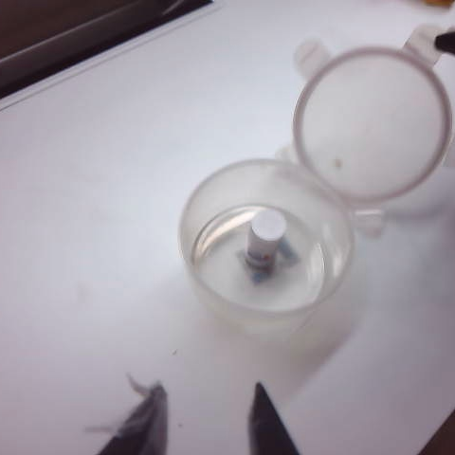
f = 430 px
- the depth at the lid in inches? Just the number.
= 16.2
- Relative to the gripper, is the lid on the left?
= No
